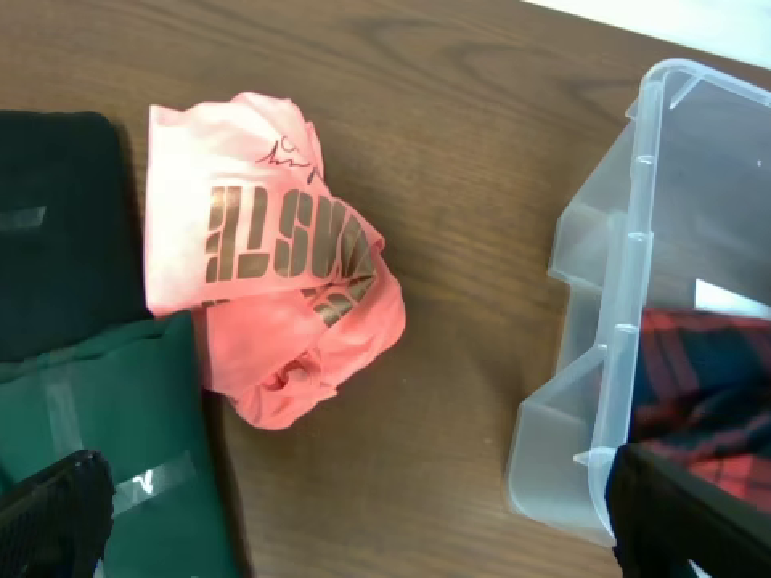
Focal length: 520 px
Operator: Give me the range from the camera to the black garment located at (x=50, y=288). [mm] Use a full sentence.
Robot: Along the camera's viewing axis, the black garment located at (x=50, y=288) is 287 mm out.
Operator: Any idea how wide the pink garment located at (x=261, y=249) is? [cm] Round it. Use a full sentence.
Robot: Edge to edge, the pink garment located at (x=261, y=249) spans 13 cm.
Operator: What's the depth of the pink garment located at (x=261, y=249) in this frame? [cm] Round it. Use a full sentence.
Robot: The pink garment located at (x=261, y=249) is at a depth of 31 cm.
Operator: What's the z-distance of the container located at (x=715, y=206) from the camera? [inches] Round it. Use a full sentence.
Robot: Seen from the camera, the container located at (x=715, y=206) lies at a depth of 14 in.
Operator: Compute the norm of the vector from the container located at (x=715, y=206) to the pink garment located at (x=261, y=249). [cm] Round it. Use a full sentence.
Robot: Between the container located at (x=715, y=206) and the pink garment located at (x=261, y=249), the distance is 30 cm.
